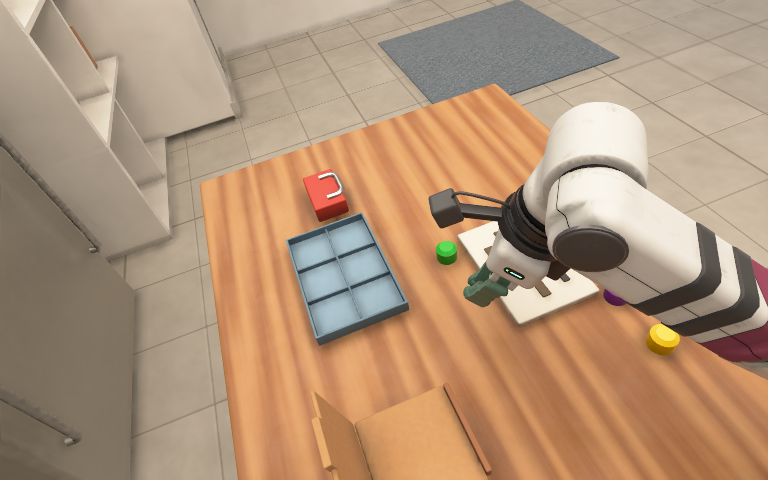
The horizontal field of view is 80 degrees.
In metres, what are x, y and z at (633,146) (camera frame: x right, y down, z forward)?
(0.164, -0.061, 0.300)

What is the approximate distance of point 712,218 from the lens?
1.600 meters

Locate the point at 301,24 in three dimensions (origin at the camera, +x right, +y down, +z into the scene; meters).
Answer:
(-0.565, -1.477, 3.137)

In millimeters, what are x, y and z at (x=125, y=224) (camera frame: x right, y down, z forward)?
(-1023, -61, 1812)

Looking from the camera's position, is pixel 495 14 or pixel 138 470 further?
pixel 495 14

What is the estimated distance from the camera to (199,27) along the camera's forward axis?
216.5 centimetres

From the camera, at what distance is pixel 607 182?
283 millimetres

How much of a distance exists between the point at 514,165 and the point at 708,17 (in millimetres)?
2640

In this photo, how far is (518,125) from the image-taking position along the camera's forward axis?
79.8 cm

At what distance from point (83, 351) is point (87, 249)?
38.9 cm

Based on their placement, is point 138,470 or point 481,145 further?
point 138,470

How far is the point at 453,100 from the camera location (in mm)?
881

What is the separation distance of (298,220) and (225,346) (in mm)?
225

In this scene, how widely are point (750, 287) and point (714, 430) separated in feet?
0.735

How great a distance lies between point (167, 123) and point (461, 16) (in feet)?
6.367

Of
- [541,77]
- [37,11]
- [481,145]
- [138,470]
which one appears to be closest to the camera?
[481,145]

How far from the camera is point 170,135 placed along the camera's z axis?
96.66 inches

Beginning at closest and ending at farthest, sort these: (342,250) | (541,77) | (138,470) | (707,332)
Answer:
(707,332) < (342,250) < (138,470) < (541,77)

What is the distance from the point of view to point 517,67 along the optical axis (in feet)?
8.019

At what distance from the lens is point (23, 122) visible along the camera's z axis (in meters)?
1.447

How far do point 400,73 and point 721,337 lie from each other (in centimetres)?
250.7

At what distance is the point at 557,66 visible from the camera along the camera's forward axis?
239.4 cm

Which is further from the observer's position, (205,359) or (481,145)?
(205,359)
